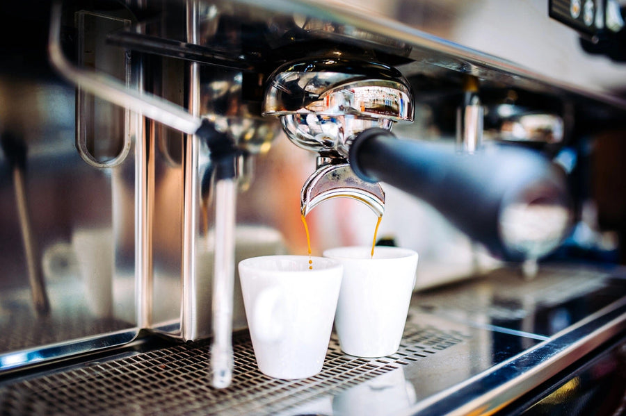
Taking depth into account, what's the distance between the white ceramic cup at (290, 311) and the black plastic grip at (462, 180)?
Answer: 11.2 centimeters
Give me the depth of the chrome tube at (223, 283).
Answer: 39.8 centimeters
Guess how far the white ceramic cup at (290, 311) is from the lens.
Answer: 43.1 centimeters
How far away from the viewer does the white cup pair at (322, 299) sit?
Answer: 43.9 centimeters
If I'm looking through this camera, how far away is the black plastic grip at (462, 180)?
Answer: 38.8 centimeters
the camera and pixel (177, 185) less than 30 centimeters apart? Answer yes or no.
Answer: No
